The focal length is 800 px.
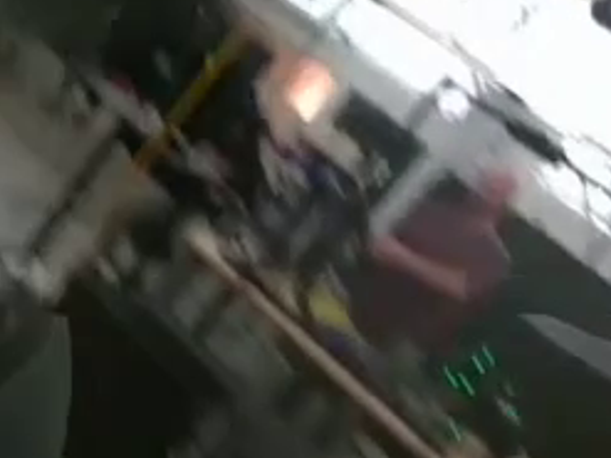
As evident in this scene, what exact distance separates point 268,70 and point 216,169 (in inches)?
16.87

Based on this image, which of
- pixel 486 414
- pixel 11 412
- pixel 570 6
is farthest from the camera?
pixel 570 6

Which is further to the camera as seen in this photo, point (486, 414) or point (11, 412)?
point (486, 414)

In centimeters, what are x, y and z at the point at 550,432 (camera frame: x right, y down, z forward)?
(2.9, 2.4, 10.0)

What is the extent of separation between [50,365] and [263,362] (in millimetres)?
3229

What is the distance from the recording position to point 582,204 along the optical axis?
3.723 meters

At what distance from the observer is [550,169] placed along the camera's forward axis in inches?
144.64

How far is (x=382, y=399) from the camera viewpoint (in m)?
2.700

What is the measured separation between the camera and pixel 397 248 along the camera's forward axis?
3.168 meters

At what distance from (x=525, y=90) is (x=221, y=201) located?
4.825ft

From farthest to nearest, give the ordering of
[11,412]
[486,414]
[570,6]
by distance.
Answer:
[570,6] → [486,414] → [11,412]

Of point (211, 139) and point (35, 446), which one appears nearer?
point (35, 446)

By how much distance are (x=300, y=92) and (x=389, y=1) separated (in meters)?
0.711

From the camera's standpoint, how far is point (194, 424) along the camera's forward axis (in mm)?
2472

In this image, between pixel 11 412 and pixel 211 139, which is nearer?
pixel 11 412

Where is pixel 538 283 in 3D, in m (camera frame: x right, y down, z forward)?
(0.926, 0.218, 3.351)

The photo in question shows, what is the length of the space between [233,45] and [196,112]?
0.954 feet

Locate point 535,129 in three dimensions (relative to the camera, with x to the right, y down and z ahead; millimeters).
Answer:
(991, -434, 3608)

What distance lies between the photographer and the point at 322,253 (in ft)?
10.096

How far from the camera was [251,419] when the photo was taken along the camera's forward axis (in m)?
2.891

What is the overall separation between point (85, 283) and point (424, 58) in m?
1.833

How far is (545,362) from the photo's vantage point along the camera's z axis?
10.1 cm

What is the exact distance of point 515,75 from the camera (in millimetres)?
3567
